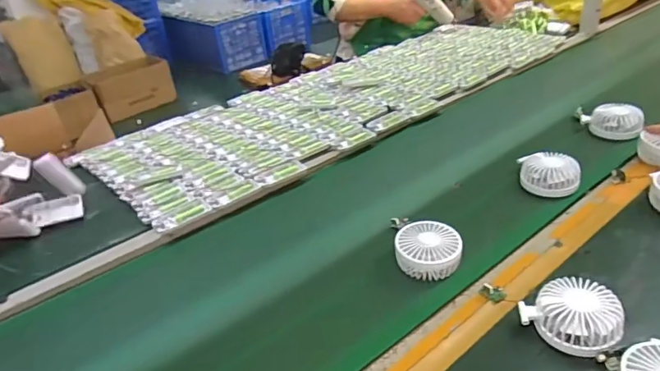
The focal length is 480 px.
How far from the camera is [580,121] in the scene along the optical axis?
0.964 meters

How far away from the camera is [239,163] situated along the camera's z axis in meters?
0.948

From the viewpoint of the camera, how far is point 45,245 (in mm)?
806

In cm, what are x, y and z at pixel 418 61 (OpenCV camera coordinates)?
(25.1, -35.4, 136.5)

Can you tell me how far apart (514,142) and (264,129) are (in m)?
0.527

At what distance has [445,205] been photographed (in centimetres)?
78.4

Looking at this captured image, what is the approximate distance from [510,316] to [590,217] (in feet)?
0.812

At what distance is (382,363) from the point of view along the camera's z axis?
540 mm

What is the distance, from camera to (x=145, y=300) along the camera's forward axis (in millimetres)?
674

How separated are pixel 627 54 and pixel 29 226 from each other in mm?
1614

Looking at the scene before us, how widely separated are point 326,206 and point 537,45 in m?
0.938

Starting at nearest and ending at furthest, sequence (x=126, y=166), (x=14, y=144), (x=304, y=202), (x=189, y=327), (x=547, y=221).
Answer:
(x=189, y=327) < (x=547, y=221) < (x=304, y=202) < (x=126, y=166) < (x=14, y=144)

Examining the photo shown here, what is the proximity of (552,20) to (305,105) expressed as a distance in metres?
0.953

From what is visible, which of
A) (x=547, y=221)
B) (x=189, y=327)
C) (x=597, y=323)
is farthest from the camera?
(x=547, y=221)

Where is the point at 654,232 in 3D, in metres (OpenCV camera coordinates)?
(0.450, 0.065, 0.664)

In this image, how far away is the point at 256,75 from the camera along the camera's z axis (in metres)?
2.092

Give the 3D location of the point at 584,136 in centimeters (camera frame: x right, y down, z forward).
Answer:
(48.8, -9.3, 91.8)

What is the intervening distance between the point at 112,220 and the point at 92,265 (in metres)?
0.108

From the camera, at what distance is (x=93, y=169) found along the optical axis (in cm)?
101.3

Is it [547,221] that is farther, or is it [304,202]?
[304,202]

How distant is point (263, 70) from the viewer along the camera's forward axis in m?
2.074

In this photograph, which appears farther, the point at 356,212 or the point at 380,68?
the point at 380,68

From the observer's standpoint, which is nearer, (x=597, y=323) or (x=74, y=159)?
(x=597, y=323)
